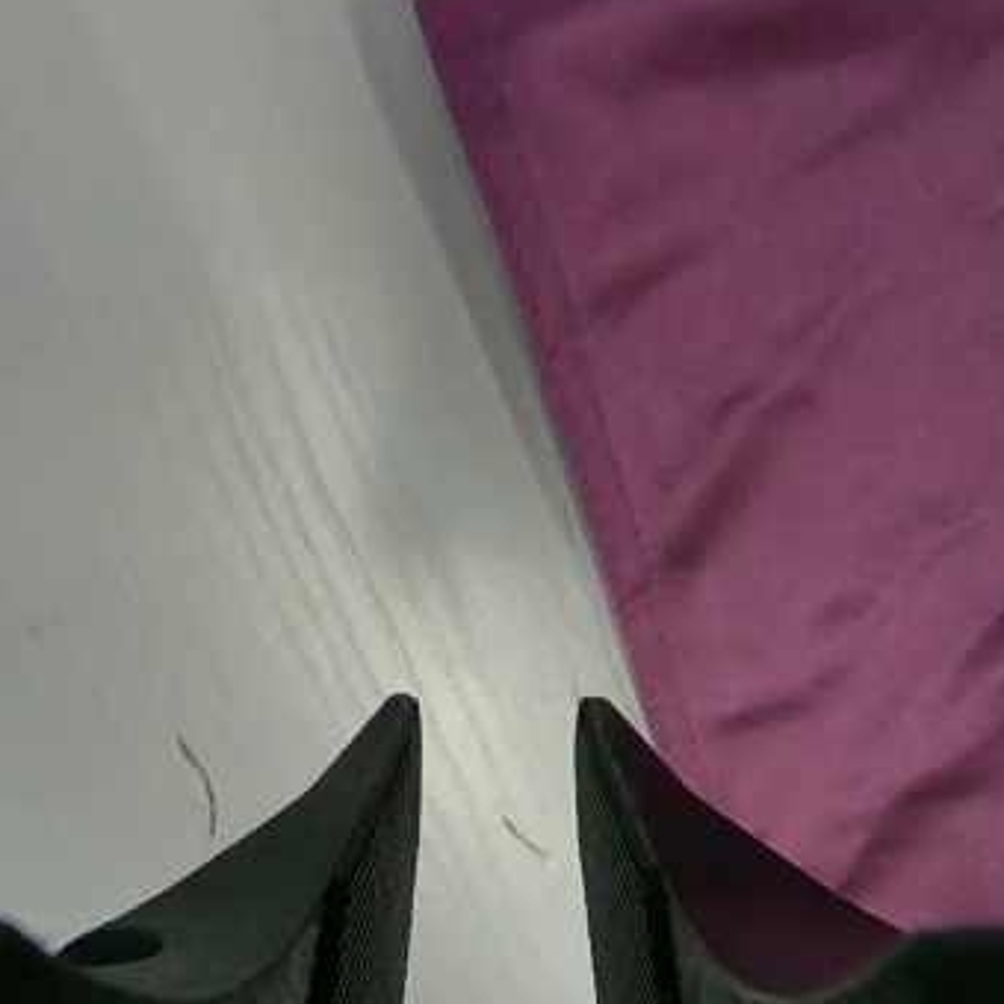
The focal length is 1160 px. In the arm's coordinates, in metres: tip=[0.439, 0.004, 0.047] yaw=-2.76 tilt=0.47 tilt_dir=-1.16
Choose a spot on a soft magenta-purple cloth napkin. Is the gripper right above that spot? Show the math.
Soft magenta-purple cloth napkin: at (978, 231)
Going straight down, the gripper lands at: (498, 627)
Gap right in the picture: about 0.062 m
Gap up in the picture: about 0.059 m
Picture right, in the arm's axes = (cos(yaw), sin(yaw)) = (cos(-2.76), sin(-2.76)) = (-0.928, -0.372)
Picture up, in the arm's axes = (-sin(yaw), cos(yaw)) = (0.372, -0.928)
Move = gap right * picture right + gap up * picture up = 0.062 * (-0.928, -0.372) + 0.059 * (0.372, -0.928) = (-0.036, -0.078) m
Target = tip + move = (0.439, 0.004) + (-0.036, -0.078) = (0.403, -0.074) m
Distance to move = sqrt((-0.036)^2 + (-0.078)^2) = 0.086 m
Lined up (within 0.02 m)? 0.086 >= 0.02, so no
